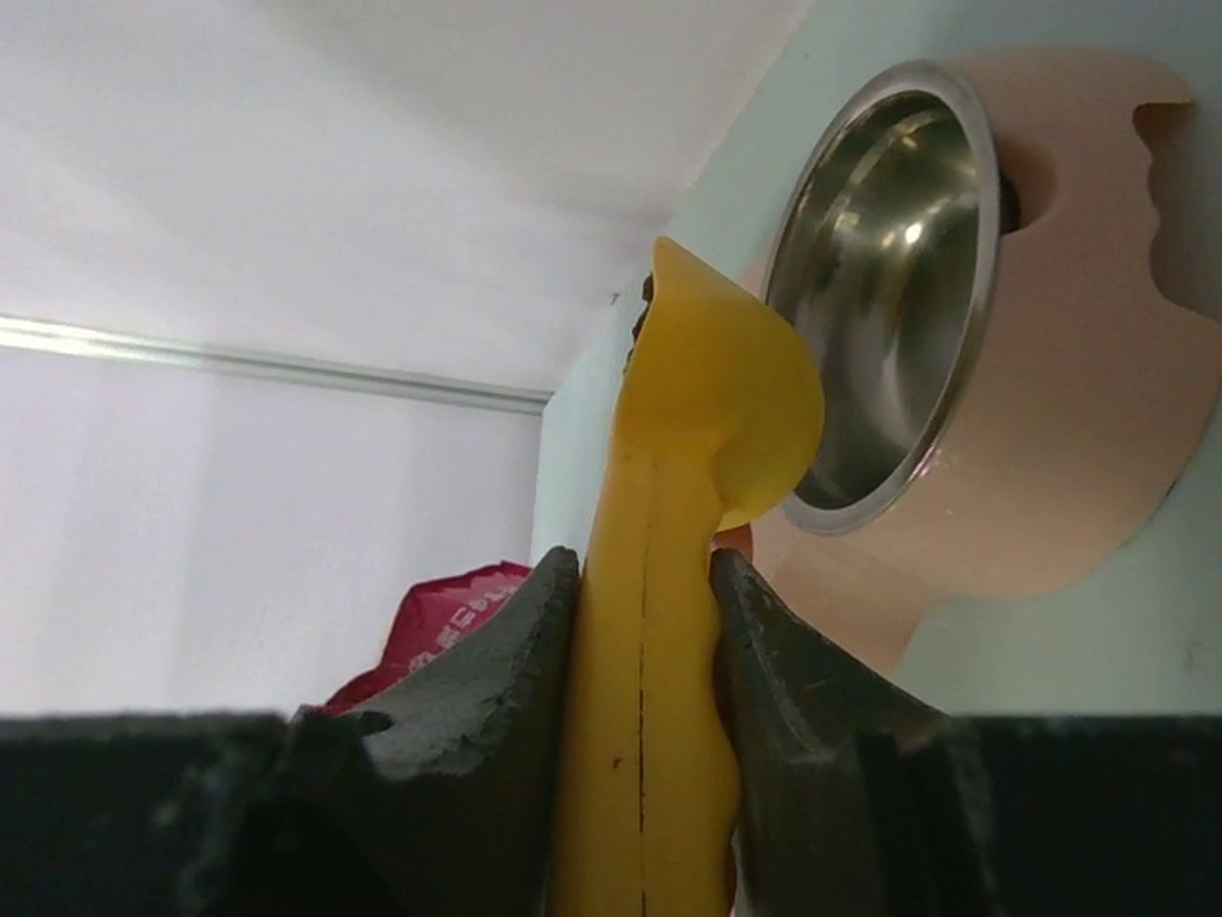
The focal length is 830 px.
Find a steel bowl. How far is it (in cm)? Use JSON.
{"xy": [879, 285], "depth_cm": 28.3}
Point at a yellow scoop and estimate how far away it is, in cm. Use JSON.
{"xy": [720, 402], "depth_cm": 16.6}
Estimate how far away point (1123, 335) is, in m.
0.176
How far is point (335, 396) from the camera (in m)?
1.141
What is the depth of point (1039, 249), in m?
0.175
